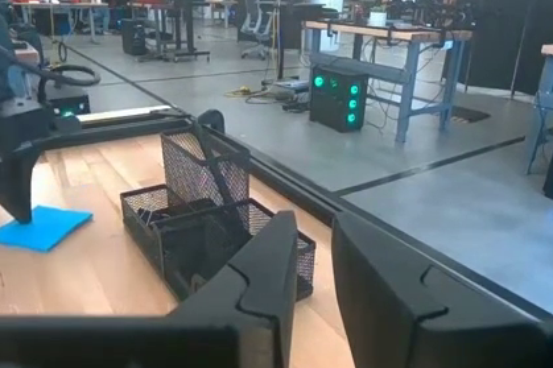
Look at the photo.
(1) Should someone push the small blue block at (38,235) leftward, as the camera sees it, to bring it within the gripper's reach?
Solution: no
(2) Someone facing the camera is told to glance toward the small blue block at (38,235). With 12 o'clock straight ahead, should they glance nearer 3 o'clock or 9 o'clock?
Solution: 3 o'clock
